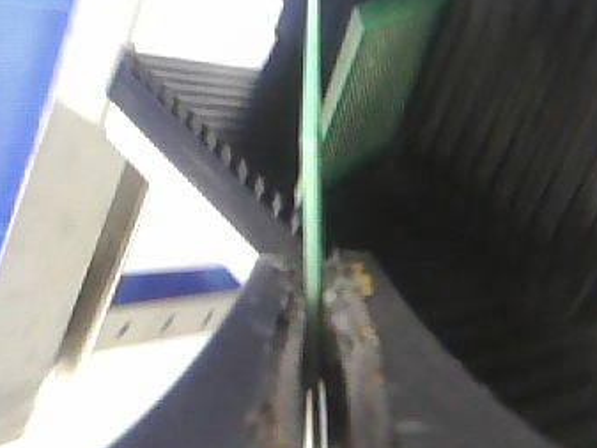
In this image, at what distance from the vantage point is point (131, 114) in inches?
12.46

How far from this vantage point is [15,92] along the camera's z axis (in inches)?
17.96

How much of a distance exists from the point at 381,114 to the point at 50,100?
0.803 feet

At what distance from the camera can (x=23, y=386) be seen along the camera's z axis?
595mm

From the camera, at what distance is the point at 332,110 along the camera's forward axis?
249mm

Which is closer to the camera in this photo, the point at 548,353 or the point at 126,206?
the point at 548,353

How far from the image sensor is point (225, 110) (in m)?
0.31

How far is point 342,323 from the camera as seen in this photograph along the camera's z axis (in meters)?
0.11

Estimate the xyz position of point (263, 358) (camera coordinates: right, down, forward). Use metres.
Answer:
(-0.004, 0.014, 0.096)

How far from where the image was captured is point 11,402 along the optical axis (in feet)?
1.96

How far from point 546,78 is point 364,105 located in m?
0.06

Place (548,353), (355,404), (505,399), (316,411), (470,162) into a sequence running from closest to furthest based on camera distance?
1. (355,404)
2. (316,411)
3. (505,399)
4. (548,353)
5. (470,162)

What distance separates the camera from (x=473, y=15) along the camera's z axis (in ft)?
0.94

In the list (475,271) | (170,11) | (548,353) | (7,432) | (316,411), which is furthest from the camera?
(7,432)

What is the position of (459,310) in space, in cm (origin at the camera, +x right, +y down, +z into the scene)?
(4.5, 2.4, 24.6)

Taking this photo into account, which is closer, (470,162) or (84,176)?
(470,162)

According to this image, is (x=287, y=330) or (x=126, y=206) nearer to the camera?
(x=287, y=330)

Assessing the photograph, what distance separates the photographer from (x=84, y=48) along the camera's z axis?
0.46 m

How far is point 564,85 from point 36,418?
0.48m

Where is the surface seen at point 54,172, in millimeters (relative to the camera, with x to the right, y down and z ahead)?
(-139, -30, 499)

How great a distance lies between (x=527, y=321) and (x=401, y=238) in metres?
0.04
